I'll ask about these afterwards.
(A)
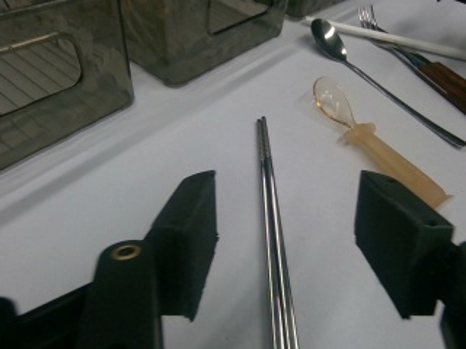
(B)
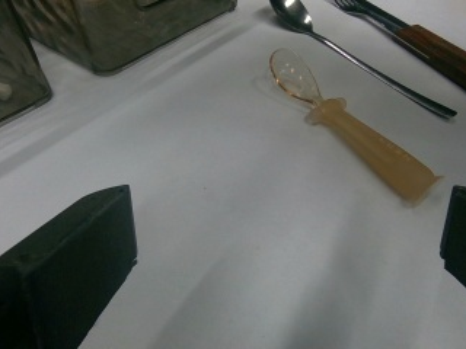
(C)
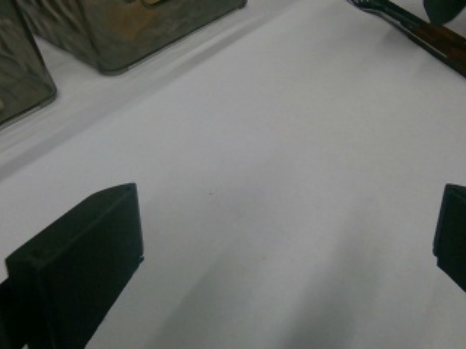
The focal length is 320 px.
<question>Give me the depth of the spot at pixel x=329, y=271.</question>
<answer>approx. 13.0 cm</answer>
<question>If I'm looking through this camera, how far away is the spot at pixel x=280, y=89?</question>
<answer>approx. 20.5 cm</answer>
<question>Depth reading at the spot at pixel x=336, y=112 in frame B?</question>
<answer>approx. 18.6 cm</answer>
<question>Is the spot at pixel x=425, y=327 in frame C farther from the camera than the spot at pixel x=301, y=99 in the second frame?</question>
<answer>no</answer>
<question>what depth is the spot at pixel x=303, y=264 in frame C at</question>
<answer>approx. 13.2 cm</answer>
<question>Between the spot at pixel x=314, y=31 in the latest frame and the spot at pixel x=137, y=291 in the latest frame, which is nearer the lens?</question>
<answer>the spot at pixel x=137, y=291 in the latest frame</answer>
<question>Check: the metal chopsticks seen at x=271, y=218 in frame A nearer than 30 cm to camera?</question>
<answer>yes</answer>
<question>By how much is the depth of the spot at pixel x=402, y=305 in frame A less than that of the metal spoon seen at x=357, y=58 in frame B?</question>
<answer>17.0 cm</answer>
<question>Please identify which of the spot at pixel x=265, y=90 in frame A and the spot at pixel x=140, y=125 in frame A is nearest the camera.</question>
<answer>the spot at pixel x=140, y=125 in frame A</answer>
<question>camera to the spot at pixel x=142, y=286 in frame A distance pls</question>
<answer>approx. 5.8 cm</answer>
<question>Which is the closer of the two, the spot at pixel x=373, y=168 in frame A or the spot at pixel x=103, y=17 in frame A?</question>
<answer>the spot at pixel x=103, y=17 in frame A</answer>
